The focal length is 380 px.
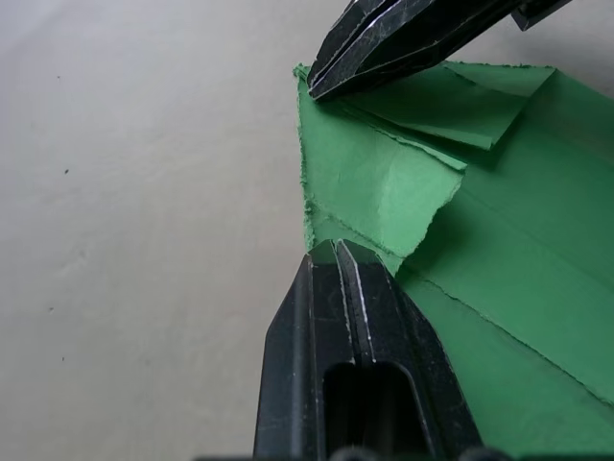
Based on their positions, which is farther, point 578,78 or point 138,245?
point 578,78

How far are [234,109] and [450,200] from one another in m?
0.08

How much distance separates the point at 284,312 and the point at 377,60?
0.261ft

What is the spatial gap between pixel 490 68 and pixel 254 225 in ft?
0.34

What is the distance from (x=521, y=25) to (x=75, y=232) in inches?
6.10

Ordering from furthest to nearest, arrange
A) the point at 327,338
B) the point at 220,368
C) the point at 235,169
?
the point at 235,169
the point at 220,368
the point at 327,338

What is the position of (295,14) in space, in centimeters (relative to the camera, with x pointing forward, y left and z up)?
(15.9, 0.5, 9.1)

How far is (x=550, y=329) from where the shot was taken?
0.09 m

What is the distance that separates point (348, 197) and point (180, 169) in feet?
0.18

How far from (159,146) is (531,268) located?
12.0 centimetres

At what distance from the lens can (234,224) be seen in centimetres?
11.2

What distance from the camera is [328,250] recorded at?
0.279 feet

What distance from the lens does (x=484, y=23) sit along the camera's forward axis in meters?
0.10

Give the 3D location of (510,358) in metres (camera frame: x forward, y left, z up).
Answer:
(0.090, -0.049, -0.031)

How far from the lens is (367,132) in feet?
0.41

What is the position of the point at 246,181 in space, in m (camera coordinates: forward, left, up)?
(0.119, 0.019, 0.015)

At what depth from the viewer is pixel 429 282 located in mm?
97

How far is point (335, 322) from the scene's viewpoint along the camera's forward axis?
63 mm

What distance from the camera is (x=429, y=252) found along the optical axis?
102 millimetres

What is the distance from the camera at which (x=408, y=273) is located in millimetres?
100

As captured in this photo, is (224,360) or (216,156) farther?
(216,156)

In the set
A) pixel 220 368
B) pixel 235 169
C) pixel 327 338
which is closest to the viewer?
pixel 327 338
